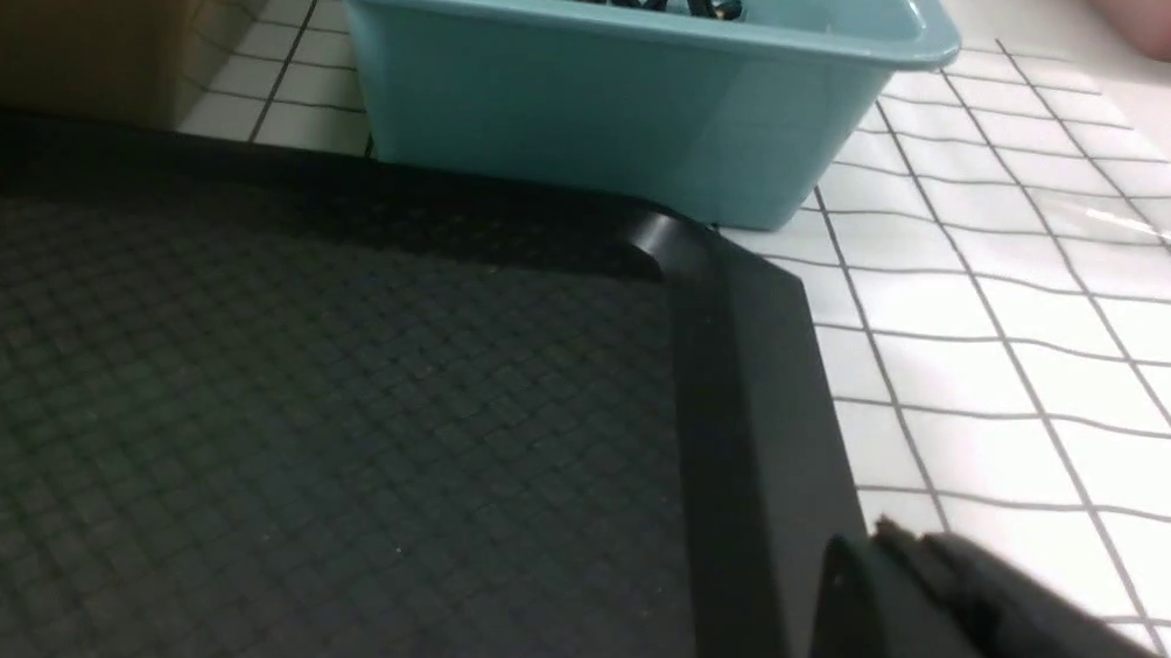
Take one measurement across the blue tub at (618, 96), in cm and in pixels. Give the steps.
Actual size: about 20.4 cm
Edge pixels: (357, 64), (947, 64)
Size in the image = 947 - 357 = 590 px
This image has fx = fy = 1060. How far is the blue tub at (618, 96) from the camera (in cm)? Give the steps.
Distance = focal length * actual size / size in the image = 1060 * 20.4 / 590 = 36.7 cm
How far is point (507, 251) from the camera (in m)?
0.395
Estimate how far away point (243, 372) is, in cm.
32.6
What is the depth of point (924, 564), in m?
0.101
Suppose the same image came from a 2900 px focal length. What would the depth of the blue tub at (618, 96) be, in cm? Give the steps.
Distance = focal length * actual size / size in the image = 2900 * 20.4 / 590 = 100.3 cm
